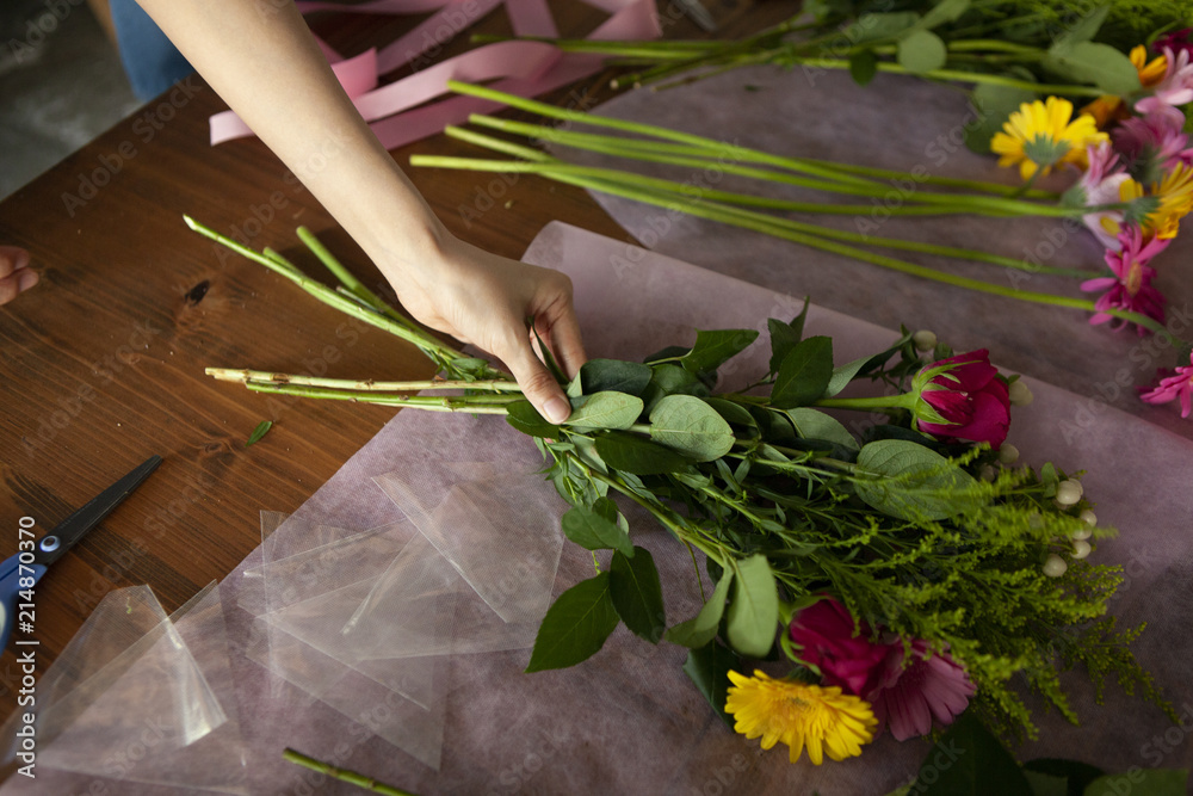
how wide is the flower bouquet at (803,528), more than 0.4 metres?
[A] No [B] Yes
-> [A]
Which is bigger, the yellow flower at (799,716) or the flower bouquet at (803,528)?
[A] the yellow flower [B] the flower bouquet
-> [B]
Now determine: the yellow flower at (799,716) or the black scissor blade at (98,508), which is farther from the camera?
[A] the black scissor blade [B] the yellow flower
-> [A]
